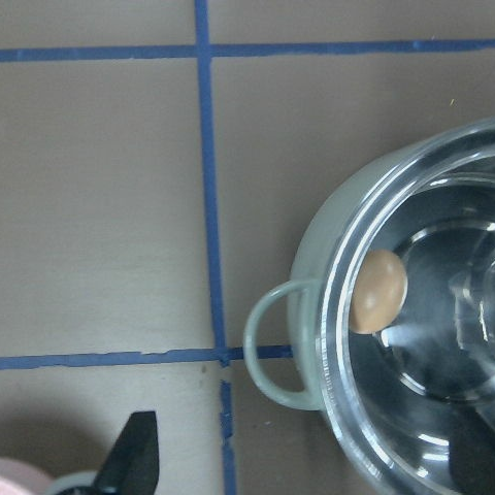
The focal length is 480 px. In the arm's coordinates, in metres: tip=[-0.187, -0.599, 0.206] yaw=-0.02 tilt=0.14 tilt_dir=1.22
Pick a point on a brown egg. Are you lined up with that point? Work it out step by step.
Brown egg: at (380, 289)
Spot straight below the gripper: (268, 328)
Error right in the picture ≈ 0.067 m
Error up in the picture ≈ 0.034 m
Picture right, in the arm's axes = (cos(yaw), sin(yaw)) = (cos(-0.02), sin(-0.02)) = (1.000, -0.020)
Picture up, in the arm's axes = (-sin(yaw), cos(yaw)) = (0.020, 1.000)
Move = error right × picture right + error up × picture up = 0.067 × (1.000, -0.020) + 0.034 × (0.020, 1.000) = (0.068, 0.033) m
Goal = tip + move = (-0.187, -0.599) + (0.068, 0.033) = (-0.119, -0.566) m
Distance to move = √(0.068² + 0.033²) = 0.076 m
Lined up (within 0.02 m)? 0.076 ≥ 0.02, so no
